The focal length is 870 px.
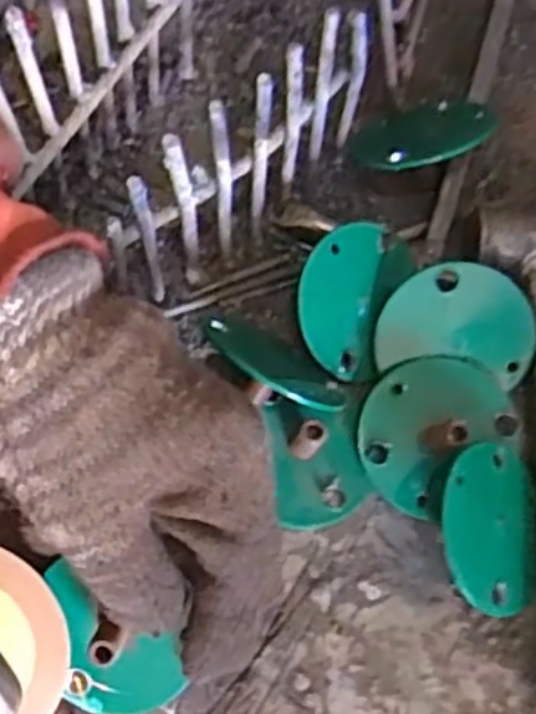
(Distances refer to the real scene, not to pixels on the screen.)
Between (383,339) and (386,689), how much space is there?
0.148m

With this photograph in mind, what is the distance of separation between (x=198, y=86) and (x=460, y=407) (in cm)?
21.5

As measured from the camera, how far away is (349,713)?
0.333m

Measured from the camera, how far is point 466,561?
1.096 feet

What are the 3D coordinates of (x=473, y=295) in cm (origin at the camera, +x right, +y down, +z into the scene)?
(8.8, -2.6, 38.0)

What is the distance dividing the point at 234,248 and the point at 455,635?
0.661 ft

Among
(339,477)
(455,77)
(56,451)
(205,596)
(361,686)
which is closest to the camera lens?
(56,451)

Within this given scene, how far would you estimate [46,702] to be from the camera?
0.324m

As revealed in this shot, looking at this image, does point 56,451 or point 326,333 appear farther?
point 326,333

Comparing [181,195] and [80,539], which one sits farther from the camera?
[181,195]

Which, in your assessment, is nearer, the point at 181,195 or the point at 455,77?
the point at 181,195

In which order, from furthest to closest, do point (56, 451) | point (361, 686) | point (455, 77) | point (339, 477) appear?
point (455, 77) → point (339, 477) → point (361, 686) → point (56, 451)

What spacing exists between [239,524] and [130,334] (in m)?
0.074

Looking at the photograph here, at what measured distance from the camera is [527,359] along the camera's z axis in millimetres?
384

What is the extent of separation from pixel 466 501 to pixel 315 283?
4.37 inches

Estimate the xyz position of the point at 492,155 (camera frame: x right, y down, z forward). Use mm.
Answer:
(111, -99, 447)

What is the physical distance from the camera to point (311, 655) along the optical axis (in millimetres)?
342

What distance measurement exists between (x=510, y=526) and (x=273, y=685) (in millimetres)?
114

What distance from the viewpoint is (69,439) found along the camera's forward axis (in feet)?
0.905

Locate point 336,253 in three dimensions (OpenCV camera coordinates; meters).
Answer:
(0.029, -0.044, 0.380)

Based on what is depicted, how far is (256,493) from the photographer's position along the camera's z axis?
29.5cm

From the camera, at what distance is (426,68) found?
0.467 meters

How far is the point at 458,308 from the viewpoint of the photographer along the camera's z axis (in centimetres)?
38.1
